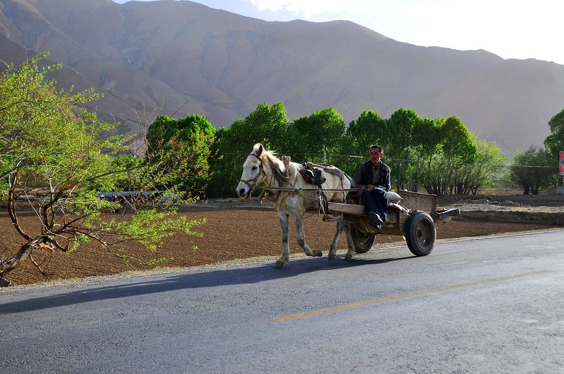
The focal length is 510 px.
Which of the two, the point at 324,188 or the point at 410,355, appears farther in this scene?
the point at 324,188

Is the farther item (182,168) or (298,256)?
(298,256)

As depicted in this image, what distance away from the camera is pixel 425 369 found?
403 cm

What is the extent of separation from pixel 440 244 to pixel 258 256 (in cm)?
516

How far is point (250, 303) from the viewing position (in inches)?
252

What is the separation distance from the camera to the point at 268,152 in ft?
33.7

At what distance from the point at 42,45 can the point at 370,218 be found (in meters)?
7.08

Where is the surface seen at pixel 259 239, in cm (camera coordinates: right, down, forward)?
(-81, 189, 1853)

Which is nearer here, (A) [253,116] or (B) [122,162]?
(B) [122,162]

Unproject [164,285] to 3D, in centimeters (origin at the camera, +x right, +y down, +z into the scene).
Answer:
(-182, 151, 791)

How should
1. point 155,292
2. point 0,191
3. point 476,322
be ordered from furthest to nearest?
point 0,191, point 155,292, point 476,322

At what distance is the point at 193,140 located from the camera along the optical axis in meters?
11.1

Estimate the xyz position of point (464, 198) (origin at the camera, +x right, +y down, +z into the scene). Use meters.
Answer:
(19.42, 1.23, 54.44)

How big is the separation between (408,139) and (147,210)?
49763 mm

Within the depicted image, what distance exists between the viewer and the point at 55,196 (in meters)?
9.77

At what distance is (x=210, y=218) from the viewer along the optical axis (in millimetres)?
28109

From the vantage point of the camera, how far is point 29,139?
9.45m

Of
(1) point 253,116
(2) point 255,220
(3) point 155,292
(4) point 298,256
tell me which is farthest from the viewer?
(1) point 253,116

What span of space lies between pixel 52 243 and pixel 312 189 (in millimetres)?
5870

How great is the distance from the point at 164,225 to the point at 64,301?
3.56m

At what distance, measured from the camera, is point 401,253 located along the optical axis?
11922mm

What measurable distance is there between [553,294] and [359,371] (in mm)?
3995

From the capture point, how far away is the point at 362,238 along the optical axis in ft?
39.7
